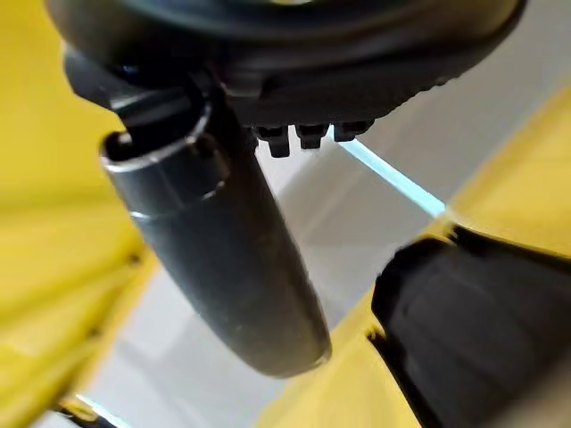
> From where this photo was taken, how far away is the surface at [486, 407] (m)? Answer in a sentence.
That's 0.191 m.
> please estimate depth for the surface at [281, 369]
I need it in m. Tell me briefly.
Somewhere near 0.095 m.
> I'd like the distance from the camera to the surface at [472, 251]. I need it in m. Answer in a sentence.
The surface at [472, 251] sits about 0.297 m away.
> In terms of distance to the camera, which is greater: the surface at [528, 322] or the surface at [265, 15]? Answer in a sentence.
The farther one is the surface at [528, 322].
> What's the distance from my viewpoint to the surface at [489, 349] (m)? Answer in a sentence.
I'd estimate 0.209 m.
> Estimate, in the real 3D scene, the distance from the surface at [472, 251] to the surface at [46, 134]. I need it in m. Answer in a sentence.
I get 0.421 m.
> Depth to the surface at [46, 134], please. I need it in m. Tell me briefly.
Close to 0.221 m.
